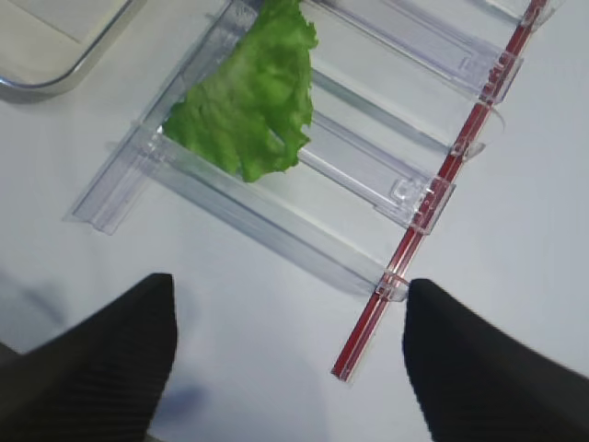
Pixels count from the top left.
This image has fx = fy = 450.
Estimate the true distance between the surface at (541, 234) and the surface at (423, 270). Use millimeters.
84 mm.
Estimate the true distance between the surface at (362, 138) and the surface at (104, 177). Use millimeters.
163 mm.
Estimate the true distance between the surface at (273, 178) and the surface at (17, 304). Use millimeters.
161 mm.
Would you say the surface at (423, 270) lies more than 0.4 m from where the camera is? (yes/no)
No.
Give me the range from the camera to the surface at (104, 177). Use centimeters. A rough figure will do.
27 cm.
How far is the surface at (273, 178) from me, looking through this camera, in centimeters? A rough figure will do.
28 cm.
